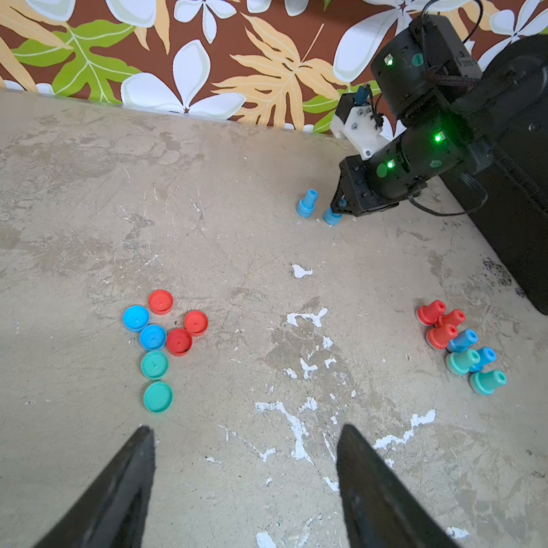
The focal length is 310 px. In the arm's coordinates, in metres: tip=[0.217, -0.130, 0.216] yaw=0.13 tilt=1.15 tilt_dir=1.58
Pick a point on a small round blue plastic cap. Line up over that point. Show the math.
Small round blue plastic cap: pixel (135, 318)
Spot straight below the gripper: (182, 493)
Error right in the image ≈ -0.067 m
Error up in the image ≈ 0.140 m
Image right, in the arm's axes = (cos(yaw), sin(yaw)) = (cos(0.13), sin(0.13)) = (0.992, 0.130)
Image up, in the arm's axes = (-sin(yaw), cos(yaw)) = (-0.130, 0.992)
Move = error right × image right + error up × image up = -0.067 × (0.992, 0.130) + 0.140 × (-0.130, 0.992) = (-0.085, 0.130) m
Target = tip + move = (0.217, -0.130) + (-0.085, 0.130) = (0.132, 0.000) m
Distance to move = √((-0.085)² + 0.130²) = 0.155 m
Lined up to begin with (within 0.02 m)? 0.155 ≥ 0.02, so no
